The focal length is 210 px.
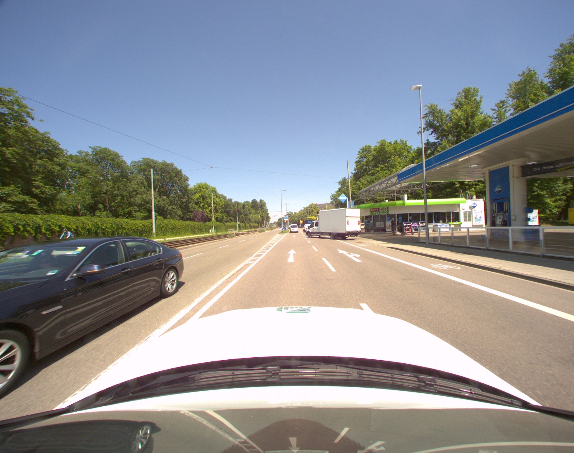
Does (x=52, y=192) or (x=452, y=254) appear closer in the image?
(x=452, y=254)

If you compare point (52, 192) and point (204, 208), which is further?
point (204, 208)

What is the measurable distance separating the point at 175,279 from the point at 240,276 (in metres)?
1.93

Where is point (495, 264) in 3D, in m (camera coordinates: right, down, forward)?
(6.84, 1.29, 7.18)

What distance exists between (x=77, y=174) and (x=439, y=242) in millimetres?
63496

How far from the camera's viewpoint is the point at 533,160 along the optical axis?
41.4ft

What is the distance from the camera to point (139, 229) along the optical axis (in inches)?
1150

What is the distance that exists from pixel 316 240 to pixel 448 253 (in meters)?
13.8

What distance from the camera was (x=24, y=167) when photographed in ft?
63.8

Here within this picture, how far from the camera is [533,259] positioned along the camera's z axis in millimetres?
7380

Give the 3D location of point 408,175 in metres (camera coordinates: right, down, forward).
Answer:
(9.00, -3.76, 16.44)

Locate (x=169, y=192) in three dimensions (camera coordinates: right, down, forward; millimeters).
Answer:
(-27686, -7248, 48765)

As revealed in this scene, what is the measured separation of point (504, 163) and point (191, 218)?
53036 millimetres

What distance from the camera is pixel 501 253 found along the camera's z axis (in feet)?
29.2

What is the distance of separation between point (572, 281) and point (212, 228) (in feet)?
192

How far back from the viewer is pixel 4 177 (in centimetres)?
1750

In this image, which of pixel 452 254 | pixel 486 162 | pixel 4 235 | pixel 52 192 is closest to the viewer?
pixel 452 254

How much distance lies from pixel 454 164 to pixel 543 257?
6.98 metres

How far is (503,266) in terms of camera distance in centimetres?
677

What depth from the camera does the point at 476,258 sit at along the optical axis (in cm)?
826

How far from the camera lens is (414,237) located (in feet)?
66.5

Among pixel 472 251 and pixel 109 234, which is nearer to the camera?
pixel 472 251

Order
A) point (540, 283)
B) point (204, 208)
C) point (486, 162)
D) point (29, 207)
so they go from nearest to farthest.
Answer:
point (540, 283)
point (486, 162)
point (29, 207)
point (204, 208)
